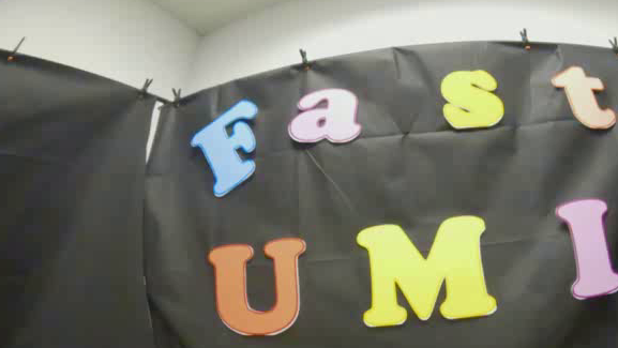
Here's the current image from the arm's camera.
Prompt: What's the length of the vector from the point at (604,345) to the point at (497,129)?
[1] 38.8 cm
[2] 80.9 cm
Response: [2] 80.9 cm

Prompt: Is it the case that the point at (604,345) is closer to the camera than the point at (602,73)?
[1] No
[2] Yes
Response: [2] Yes

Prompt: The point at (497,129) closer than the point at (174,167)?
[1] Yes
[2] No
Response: [1] Yes

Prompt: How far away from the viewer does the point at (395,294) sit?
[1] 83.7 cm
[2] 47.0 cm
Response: [1] 83.7 cm

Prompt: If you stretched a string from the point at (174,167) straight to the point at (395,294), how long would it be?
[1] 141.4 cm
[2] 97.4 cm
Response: [2] 97.4 cm

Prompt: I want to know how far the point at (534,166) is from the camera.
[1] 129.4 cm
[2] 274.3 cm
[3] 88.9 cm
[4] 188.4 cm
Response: [3] 88.9 cm

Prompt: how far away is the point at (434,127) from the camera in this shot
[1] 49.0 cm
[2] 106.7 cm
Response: [2] 106.7 cm

